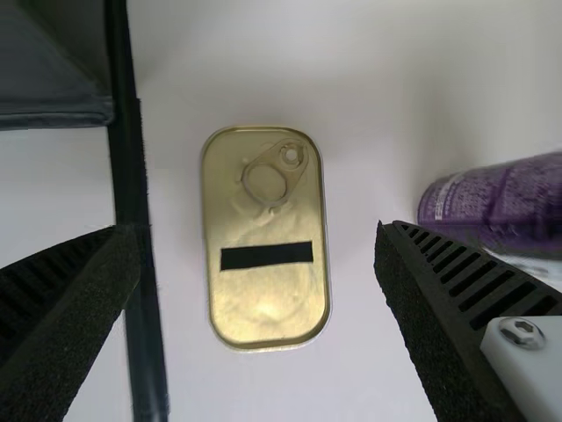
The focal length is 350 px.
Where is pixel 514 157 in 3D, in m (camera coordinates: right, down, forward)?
(0.158, -0.036, 0.232)

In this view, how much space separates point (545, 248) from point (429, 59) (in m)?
0.15

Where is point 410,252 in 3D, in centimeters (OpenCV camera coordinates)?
(3.6, 1.2, 9.6)

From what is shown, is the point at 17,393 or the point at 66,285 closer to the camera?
the point at 17,393

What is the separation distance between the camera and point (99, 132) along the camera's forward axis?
0.19 meters

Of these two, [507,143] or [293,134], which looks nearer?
[293,134]

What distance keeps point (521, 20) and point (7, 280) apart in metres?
0.32

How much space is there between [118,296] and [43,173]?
0.409ft

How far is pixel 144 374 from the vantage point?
0.620ft

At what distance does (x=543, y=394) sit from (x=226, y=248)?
162 millimetres

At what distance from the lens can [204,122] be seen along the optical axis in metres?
0.20

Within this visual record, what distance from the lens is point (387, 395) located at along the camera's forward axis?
0.21 m

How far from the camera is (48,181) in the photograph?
185 millimetres

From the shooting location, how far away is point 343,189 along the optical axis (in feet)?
0.69

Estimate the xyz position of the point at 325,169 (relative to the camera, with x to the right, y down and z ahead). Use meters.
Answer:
(0.026, -0.025, 0.210)

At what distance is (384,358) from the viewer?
0.694ft

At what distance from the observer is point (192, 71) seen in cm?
20.0

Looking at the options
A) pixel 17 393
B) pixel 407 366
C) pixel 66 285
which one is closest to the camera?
pixel 17 393

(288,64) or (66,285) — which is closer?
(66,285)

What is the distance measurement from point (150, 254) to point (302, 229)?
0.287ft

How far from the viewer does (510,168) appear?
0.513 feet

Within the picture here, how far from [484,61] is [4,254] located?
31.4 cm

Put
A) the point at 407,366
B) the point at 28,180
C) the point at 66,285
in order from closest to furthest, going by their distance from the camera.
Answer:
1. the point at 66,285
2. the point at 28,180
3. the point at 407,366
